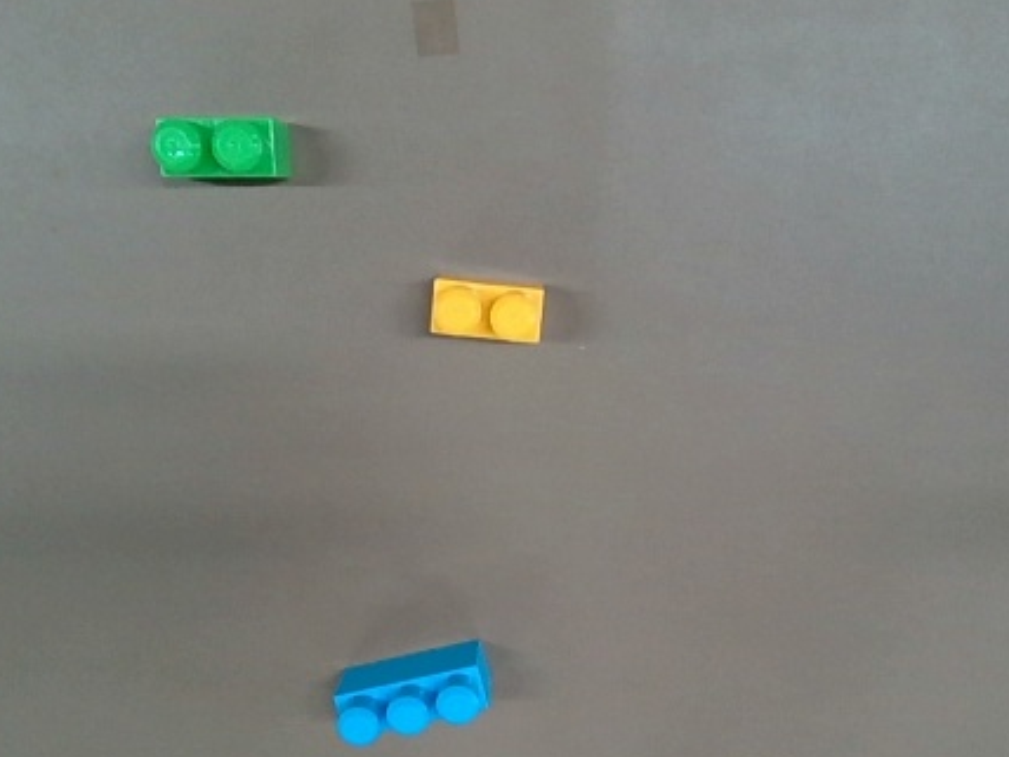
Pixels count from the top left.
**If you rotated the image a half turn, which side of the green brick at pixel (189, 147) would the block at pixel (404, 692) be on, right or left?**
Left

**To slide the block at pixel (404, 692) toward the green brick at pixel (189, 147), which way do I push it, left or right, from the camera's view?**
Left

